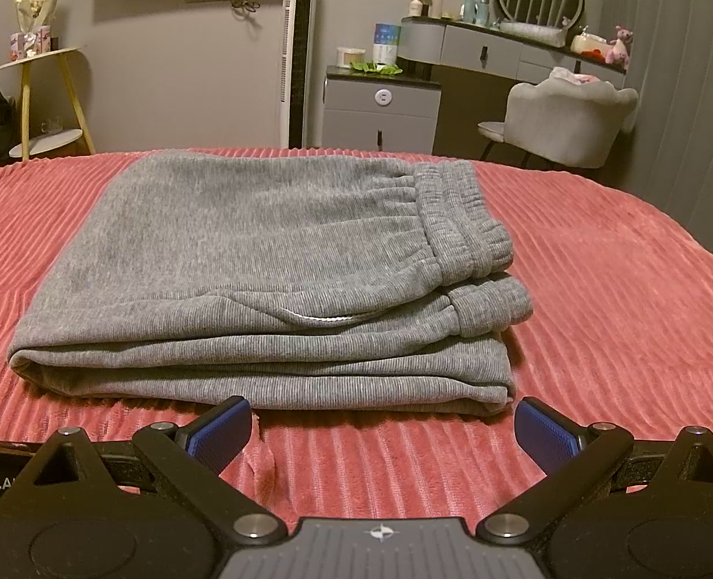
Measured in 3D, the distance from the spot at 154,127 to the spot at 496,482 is 2.01 meters.
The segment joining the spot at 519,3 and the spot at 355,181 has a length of 1.66 meters.
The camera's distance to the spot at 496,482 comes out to 0.20 meters.
